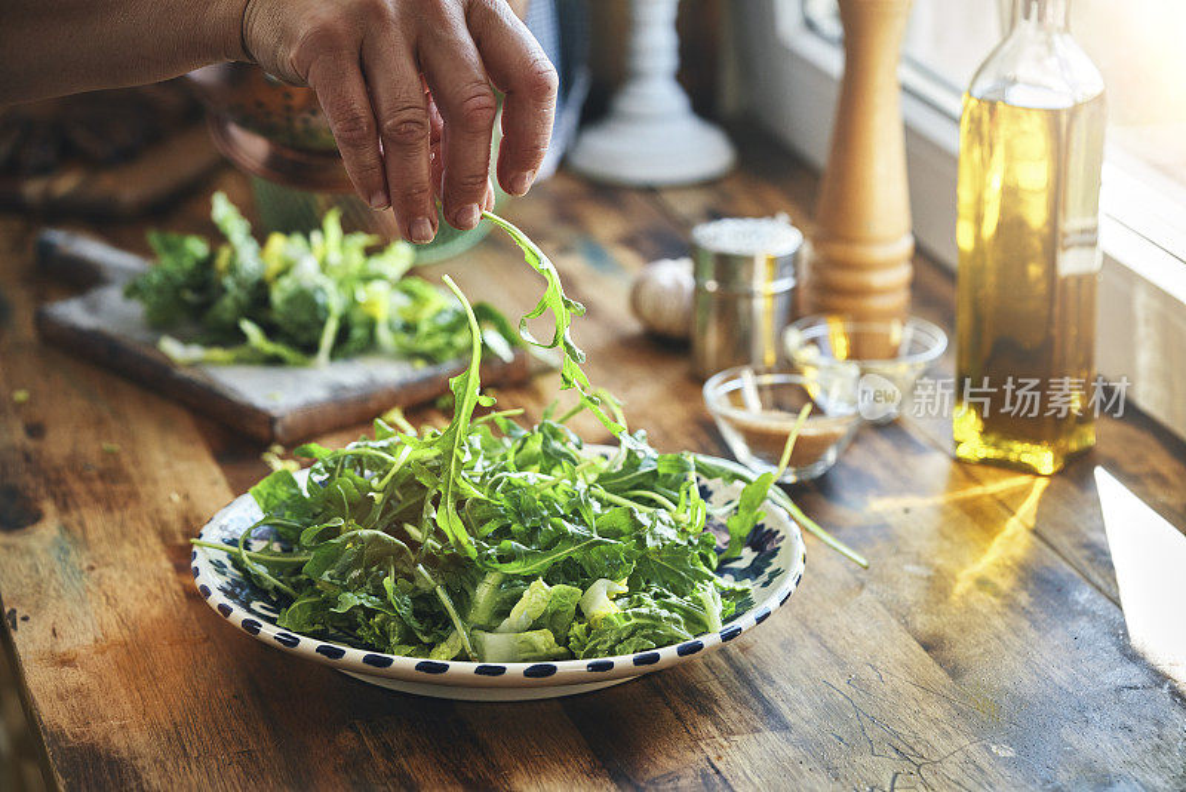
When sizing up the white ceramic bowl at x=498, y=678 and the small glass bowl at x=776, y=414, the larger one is the white ceramic bowl.
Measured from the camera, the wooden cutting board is 1.23 metres away.
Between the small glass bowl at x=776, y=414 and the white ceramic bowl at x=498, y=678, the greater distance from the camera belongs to the small glass bowl.
